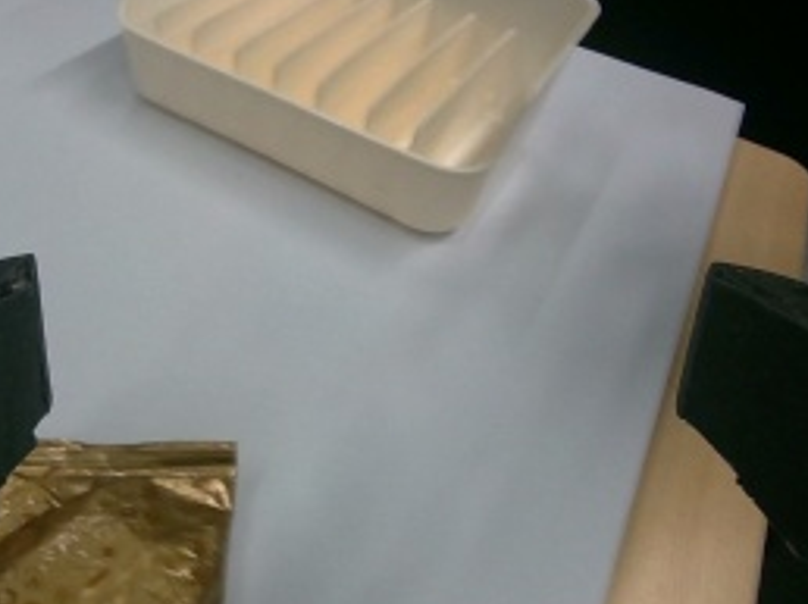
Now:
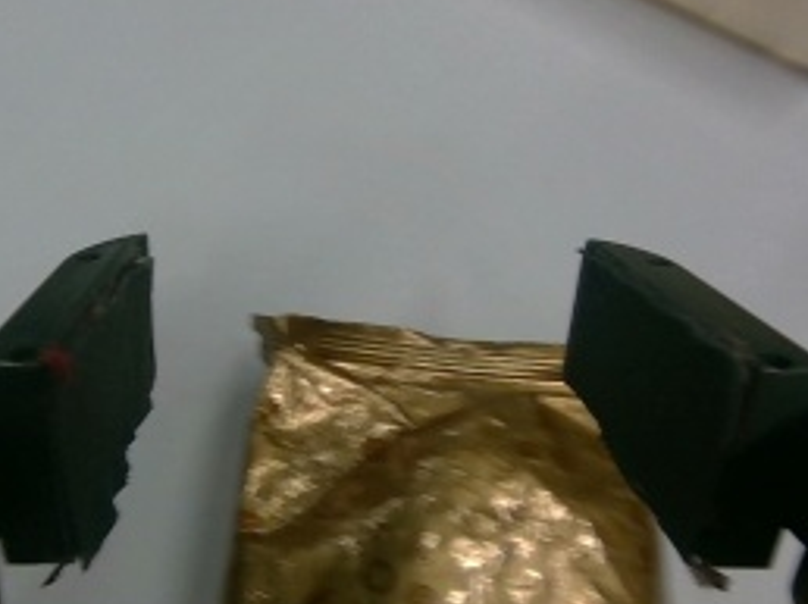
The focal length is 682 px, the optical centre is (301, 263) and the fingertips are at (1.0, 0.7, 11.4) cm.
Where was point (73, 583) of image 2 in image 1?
out of view
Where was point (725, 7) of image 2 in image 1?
[357, 190]
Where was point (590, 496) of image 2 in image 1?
[166, 538]
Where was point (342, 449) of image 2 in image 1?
[4, 526]
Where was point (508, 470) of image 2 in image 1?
[109, 527]
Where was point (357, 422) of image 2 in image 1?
[20, 506]
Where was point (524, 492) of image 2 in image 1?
[120, 541]
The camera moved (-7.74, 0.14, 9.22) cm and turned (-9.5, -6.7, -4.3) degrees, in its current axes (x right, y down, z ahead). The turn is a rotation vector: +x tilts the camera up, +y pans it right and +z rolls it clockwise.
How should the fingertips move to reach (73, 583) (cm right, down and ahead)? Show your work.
Match in image 1: out of view, so can't triangulate
Depth ≈ 14.1 cm
Right of the camera = (x - centre x) × depth / focal length = (73 - 301) × 14.1 / 682 = -4.7 cm
Down from the camera = (y - centre y) × depth / focal length = (583 - 263) × 14.1 / 682 = 6.6 cm
From the fingertips = (right, down, depth) - fingertips = (-4.7, 6.6, 14.1) - (1.0, 0.7, 11.4) = (-5.7, 5.9, 2.7) cm
Between the fingers? no
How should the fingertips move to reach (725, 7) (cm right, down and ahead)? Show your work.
Match in image 1: (357, 190)
Lens distortion: small
Corrected for the turn = (357, 190) rotated by (9.5, 6.7, 4.3) degrees = (452, 78)
Disparity in x = 452 - 725 = -273 px
Pixels from centre = 452 - 301 = 151 px
Depth = (focal length × move right - pixels from centre × move ahead) / disparity = (682 × (-7.74) - 151 × 9.22) / (-273) = (-5278.68 - 1392.22) / (-273) = -6670.9 / (-273) = 24.4 cm
Right of the camera ≈ 15.3 cm
Down from the camera ≈ -9.3 cm
From the fingertips = (right, down, depth) - fingertips = (15.3, -9.3, 24.4) - (1.0, 0.7, 11.4) = (14.3, -10.0, 13.0) cm
Between the fingers? no
